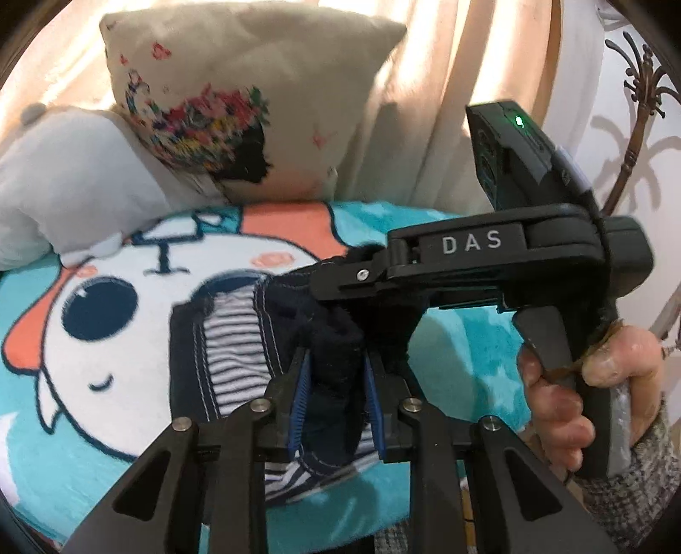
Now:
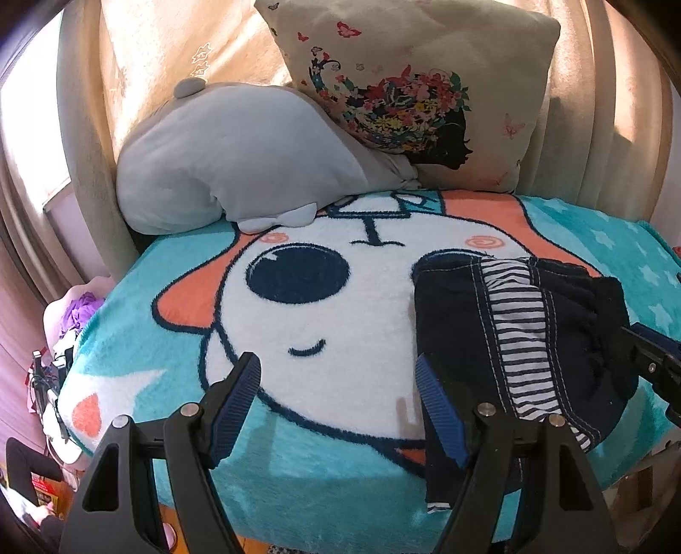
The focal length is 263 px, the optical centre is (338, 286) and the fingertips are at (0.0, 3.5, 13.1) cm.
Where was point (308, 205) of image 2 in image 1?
[114, 234]
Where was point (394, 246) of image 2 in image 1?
[180, 274]
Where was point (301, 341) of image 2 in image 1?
[97, 376]
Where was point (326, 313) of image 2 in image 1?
[116, 348]
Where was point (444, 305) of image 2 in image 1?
[178, 338]
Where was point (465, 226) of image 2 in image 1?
[256, 244]
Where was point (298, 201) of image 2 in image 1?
[106, 232]
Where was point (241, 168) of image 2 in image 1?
[58, 203]
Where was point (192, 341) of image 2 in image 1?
[30, 382]
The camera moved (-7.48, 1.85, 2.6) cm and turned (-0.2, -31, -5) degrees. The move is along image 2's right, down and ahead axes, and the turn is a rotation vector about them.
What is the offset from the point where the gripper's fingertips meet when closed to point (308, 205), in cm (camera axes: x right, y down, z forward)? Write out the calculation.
Same point in image 1: (114, 234)
Lens distortion: too large to triangulate
Depth: about 31.6 cm
Right of the camera: about -3.8 cm
Down from the camera: about -10.1 cm
Offset = (right, down, depth) - fingertips = (-3.8, -10.1, 31.6) - (0.0, 3.5, 13.1) = (-3.8, -13.6, 18.5) cm
Between the fingers? no
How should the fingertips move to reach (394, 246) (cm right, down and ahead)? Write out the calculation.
Same point in image 1: (180, 274)
Lens distortion: too large to triangulate
Depth: about 26.5 cm
Right of the camera: about 5.8 cm
Down from the camera: about -4.1 cm
Offset = (right, down, depth) - fingertips = (5.8, -4.1, 26.5) - (0.0, 3.5, 13.1) = (5.8, -7.6, 13.4) cm
Between the fingers? no
